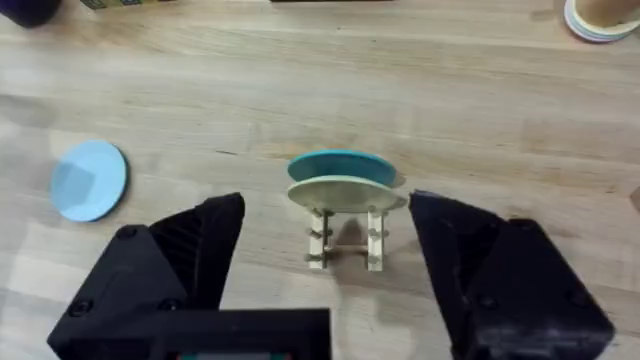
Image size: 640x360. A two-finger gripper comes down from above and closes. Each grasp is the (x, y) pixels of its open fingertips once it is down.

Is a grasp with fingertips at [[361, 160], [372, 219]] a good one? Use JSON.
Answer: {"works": true}

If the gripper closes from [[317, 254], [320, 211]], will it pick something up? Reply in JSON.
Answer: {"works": false, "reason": "too_narrow"}

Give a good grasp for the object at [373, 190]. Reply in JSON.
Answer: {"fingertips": [[316, 163], [336, 214]]}

